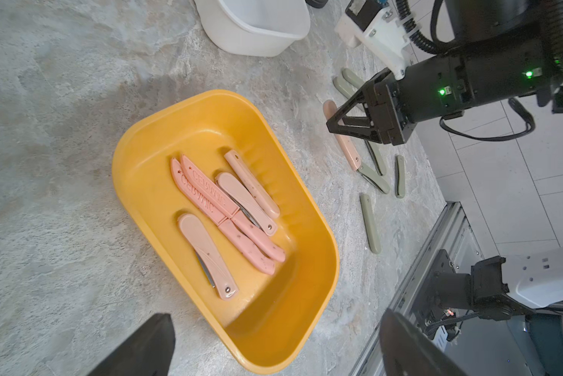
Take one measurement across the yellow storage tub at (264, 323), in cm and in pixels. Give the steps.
True size ≈ 23.8 cm
Opposite edges: (158, 112), (312, 329)
Apparent size = √((312 - 158)² + (329 - 112)²) = 266 px
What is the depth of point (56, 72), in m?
0.23
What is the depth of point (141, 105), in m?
0.27
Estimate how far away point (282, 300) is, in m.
0.30
